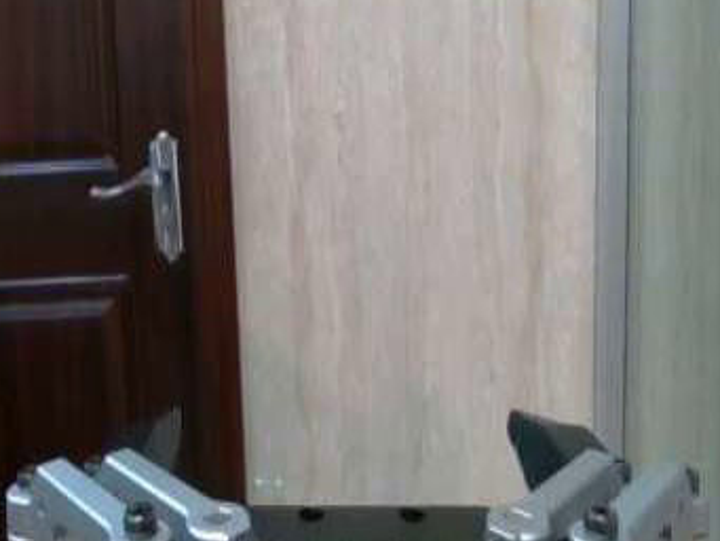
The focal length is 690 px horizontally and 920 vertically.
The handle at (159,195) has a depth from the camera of 1003 millimeters.
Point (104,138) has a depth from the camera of 1003 millimeters.
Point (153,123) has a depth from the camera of 1003 millimeters.
